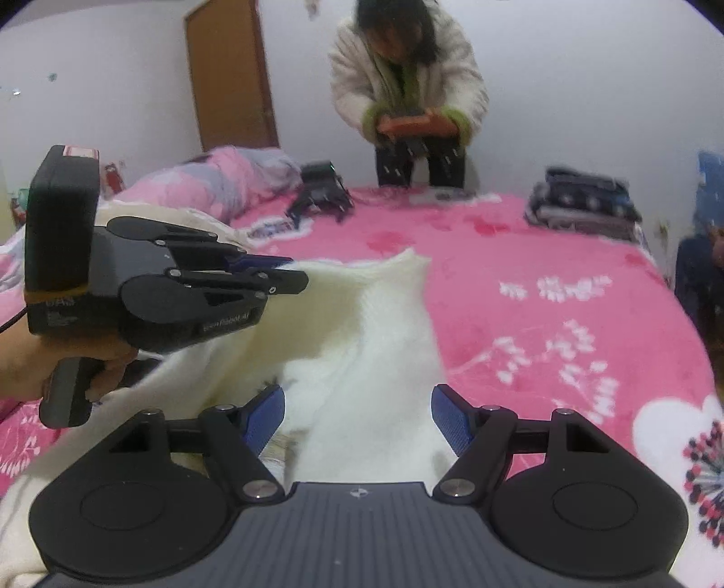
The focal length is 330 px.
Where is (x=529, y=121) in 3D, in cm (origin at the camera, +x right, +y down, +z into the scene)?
(74.9, -83.2, 120.8)

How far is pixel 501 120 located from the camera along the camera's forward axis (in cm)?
127.2

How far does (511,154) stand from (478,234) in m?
1.020

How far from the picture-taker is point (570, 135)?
1.136 m

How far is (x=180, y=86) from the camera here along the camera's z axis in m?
1.941

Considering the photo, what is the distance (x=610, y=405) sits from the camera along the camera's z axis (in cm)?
23.2

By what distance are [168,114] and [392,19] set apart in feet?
7.176

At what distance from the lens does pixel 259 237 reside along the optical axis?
0.760m

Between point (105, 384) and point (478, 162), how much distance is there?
5.371 ft

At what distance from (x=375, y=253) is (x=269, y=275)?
1.351 ft

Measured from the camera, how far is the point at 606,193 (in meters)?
0.523

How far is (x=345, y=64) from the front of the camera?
31.86 inches

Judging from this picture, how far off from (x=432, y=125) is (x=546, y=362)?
63.4 cm

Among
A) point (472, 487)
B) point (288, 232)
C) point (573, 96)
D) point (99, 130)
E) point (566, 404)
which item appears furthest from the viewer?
point (99, 130)

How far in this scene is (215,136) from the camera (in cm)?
216.5

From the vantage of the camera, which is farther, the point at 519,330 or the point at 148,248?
the point at 519,330

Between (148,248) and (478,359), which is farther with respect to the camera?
(478,359)

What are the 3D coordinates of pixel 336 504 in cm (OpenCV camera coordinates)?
(-0.4, 3.4, 5.2)

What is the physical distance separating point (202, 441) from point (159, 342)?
0.233 feet

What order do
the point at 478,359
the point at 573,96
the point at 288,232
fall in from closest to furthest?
the point at 478,359
the point at 288,232
the point at 573,96

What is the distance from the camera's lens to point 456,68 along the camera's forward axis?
737 millimetres

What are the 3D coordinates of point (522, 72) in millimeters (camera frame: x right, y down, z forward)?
(710, -1039, 1096)

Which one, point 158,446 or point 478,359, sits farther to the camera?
point 478,359
